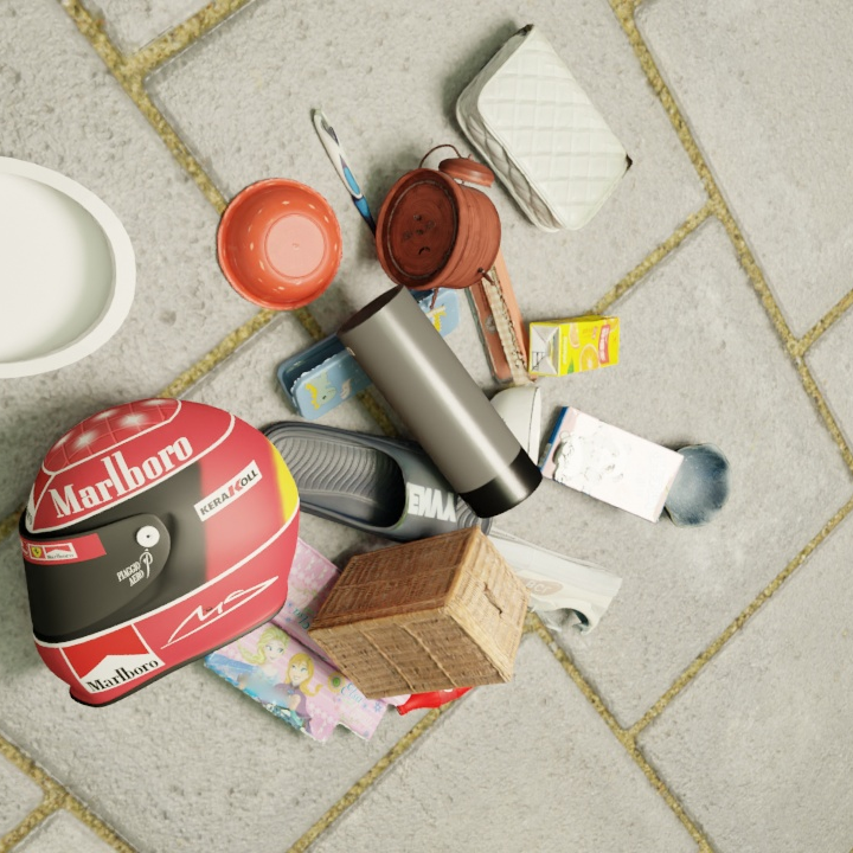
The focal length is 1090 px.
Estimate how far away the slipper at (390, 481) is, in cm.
111.5
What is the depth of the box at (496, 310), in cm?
119.4
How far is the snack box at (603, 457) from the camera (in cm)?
127.2
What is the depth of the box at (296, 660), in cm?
115.8
